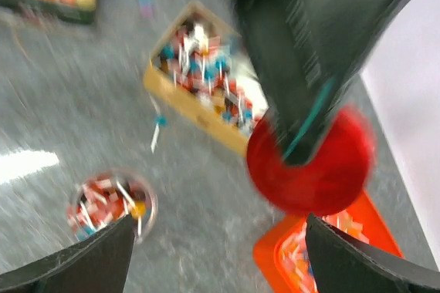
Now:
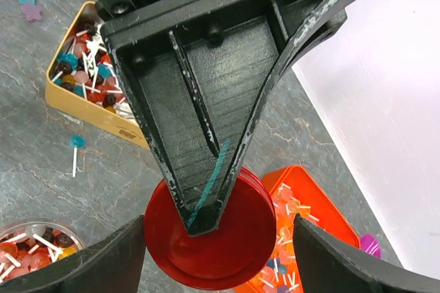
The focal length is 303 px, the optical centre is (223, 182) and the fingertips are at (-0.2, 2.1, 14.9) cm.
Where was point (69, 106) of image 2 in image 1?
[160, 89]
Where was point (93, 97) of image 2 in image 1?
[180, 84]
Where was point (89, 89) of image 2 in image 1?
[179, 77]
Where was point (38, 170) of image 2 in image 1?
[125, 137]
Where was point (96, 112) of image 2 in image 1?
[181, 98]
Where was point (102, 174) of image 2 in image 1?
[174, 153]
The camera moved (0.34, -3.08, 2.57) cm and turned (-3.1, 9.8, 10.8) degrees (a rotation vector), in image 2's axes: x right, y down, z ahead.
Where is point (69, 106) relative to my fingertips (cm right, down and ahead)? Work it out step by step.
Same point in image 1: (160, 89)
Lens distortion: small
Corrected for the turn = (160, 89) rotated by (3.1, -9.8, -10.8) degrees = (82, 84)
Disparity in y = 84 − 106 = -22 px
Pixels from centre = 84 − 182 = -98 px
Depth = (focal length × move down − pixels from centre × move ahead) ÷ disparity = (303 × (-3.08) − (-98) × 2.57) ÷ (-22) = (-933.24 − (-251.86)) ÷ (-22) = -681.38 ÷ (-22) = 31.0 cm
Right of the camera ≈ -15.9 cm
Down from the camera ≈ -7.9 cm
From the fingertips = (right, down, depth) − fingertips = (-15.9, -7.9, 31.0) − (-0.2, 2.1, 14.9) = (-15.7, -10.0, 16.1) cm
Would closing now pinch that exact spot? no
